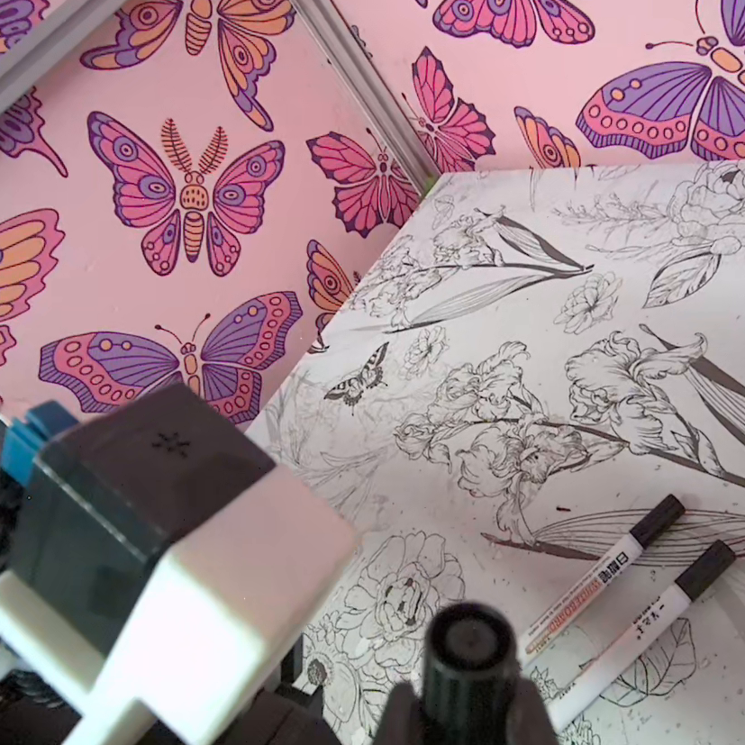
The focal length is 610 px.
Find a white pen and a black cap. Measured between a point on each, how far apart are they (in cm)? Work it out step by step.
White pen: at (710, 564), depth ≈ 33.3 cm
Black cap: at (469, 640), depth ≈ 7.9 cm
Difference in the image plane ≈ 15.1 cm
Depth difference = 33.3 − 7.9 = 25.4 cm
Total distance = √(difference in the image plane² + depth difference²) = √(15.1² + 25.4²) = 29.5 cm
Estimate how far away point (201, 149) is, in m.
0.70
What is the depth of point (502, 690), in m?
0.08
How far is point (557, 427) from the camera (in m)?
0.46
